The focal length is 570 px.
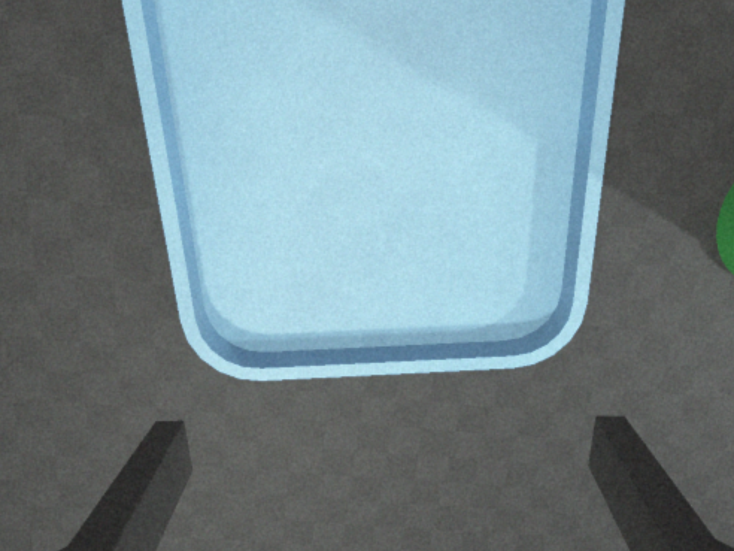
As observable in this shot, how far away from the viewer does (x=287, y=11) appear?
0.890 feet

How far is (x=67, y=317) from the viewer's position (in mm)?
329

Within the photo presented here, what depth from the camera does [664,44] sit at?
282mm

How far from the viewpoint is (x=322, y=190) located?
302 mm

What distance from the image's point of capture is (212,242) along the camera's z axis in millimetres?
311

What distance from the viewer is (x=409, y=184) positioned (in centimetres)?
30.2

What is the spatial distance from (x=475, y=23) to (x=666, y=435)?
0.289 meters

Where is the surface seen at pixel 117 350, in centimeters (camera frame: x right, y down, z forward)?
(-14.7, 4.4, 33.7)

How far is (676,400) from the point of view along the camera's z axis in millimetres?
361

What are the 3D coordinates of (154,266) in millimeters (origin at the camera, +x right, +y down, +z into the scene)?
(-118, -5, 319)

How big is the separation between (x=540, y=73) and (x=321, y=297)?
0.166m

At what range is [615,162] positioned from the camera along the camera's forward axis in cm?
30.3
